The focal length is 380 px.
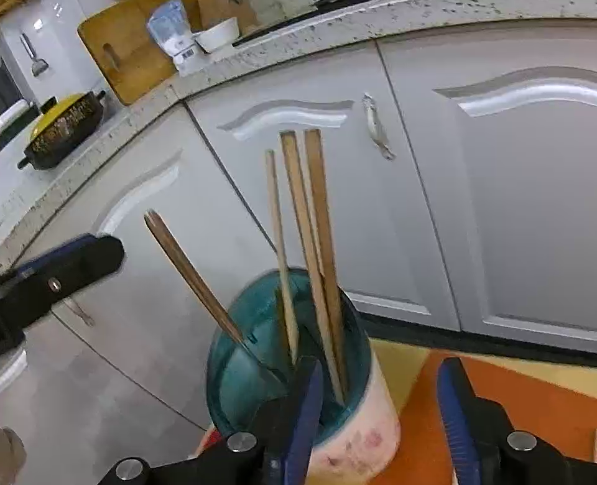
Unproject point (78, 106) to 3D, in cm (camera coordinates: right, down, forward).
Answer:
(-57.2, -34.4, 81.3)

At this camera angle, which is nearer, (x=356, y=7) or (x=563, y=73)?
(x=563, y=73)

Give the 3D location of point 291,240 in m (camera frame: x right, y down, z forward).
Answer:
(-0.017, -0.004, 0.914)

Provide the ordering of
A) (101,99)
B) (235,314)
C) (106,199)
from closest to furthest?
(235,314), (106,199), (101,99)

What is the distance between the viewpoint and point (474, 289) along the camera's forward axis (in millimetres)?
680

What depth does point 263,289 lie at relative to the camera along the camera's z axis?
270 mm

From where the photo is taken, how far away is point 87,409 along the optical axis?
61.4 centimetres

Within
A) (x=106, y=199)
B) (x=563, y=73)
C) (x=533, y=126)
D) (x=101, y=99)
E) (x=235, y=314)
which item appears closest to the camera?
(x=235, y=314)

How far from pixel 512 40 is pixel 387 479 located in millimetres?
453

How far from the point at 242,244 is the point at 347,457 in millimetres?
716

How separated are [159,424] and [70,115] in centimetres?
75.1

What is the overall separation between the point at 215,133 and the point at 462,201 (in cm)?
49.9

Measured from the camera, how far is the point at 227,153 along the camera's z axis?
787 mm

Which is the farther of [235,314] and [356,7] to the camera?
[356,7]

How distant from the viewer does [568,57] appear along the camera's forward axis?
30.3 cm

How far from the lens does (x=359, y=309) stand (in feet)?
3.135

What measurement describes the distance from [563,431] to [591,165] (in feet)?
1.118

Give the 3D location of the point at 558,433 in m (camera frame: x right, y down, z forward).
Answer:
(0.189, 0.143, 0.210)

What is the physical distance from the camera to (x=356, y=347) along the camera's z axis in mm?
222

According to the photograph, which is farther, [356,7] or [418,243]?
[418,243]

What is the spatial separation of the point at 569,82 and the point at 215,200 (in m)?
0.701

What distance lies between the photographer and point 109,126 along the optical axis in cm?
67.4

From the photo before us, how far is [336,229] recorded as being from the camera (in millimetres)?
776
